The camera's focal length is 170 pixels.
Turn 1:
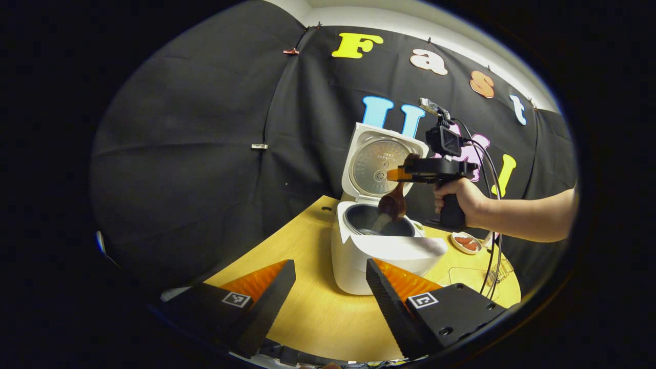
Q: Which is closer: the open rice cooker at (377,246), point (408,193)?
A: Going with the open rice cooker at (377,246).
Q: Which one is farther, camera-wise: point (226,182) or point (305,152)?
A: Point (305,152) is deeper.
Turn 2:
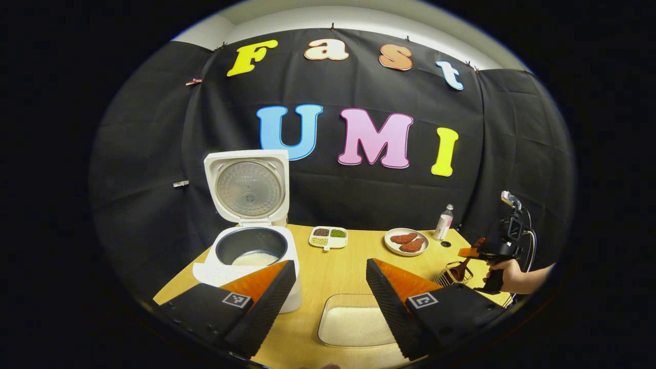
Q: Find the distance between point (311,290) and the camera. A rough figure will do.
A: It's roughly 38 cm from the lens.
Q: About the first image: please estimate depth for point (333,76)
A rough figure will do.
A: It's roughly 73 cm from the lens.
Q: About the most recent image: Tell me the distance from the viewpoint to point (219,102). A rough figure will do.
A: I'd say 65 cm.
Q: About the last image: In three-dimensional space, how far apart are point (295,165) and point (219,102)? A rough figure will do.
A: That's roughly 64 cm.
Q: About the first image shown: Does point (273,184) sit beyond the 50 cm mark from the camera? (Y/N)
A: Y
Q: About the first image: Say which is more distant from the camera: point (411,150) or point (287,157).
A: Point (287,157), by depth.
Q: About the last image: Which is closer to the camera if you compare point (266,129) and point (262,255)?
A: Point (262,255) is nearer the lens.
